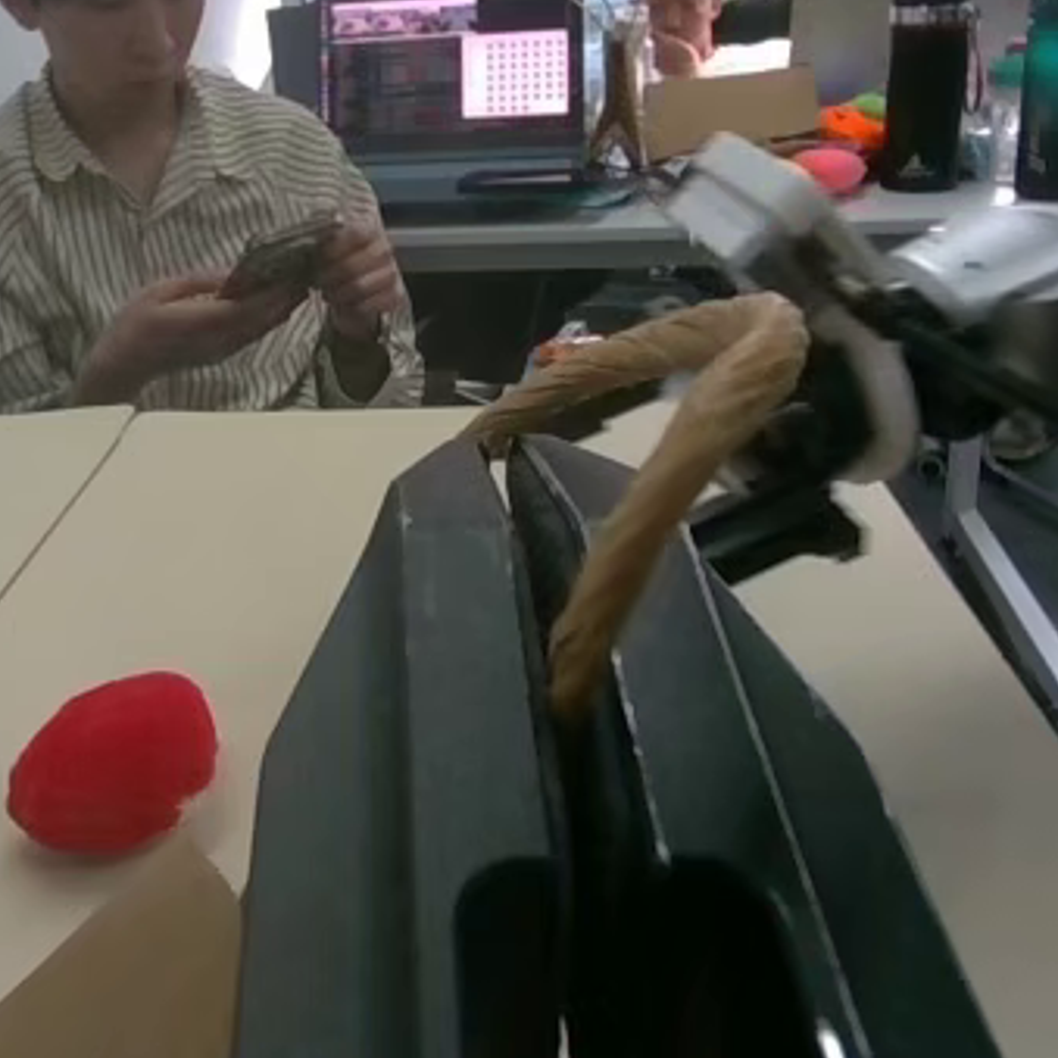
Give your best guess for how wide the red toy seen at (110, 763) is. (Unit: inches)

2.9 in

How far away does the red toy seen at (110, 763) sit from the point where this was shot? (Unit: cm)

41.2 cm

